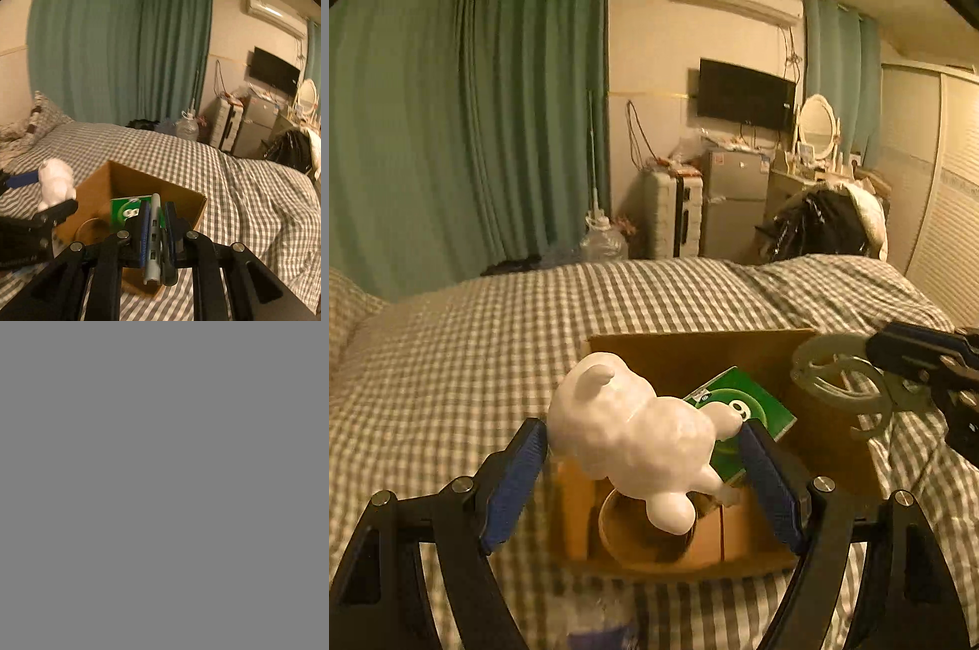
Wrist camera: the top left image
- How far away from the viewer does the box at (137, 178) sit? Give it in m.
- ~0.304 metres
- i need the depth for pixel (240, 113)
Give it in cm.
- ~143.7 centimetres
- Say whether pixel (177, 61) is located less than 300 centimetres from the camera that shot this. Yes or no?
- yes
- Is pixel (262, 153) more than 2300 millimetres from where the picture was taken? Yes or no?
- no
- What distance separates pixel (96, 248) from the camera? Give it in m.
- ~0.066 metres
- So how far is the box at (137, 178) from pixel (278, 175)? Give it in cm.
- ~49.9 centimetres
